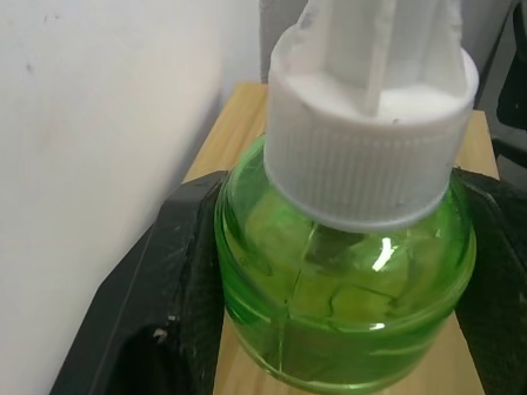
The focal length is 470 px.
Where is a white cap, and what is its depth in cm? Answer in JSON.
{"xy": [373, 79], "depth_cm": 5.5}
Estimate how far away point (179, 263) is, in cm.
6.3
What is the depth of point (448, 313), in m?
0.070
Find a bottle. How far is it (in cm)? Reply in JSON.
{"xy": [345, 235], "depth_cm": 6.4}
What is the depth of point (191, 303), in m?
0.061
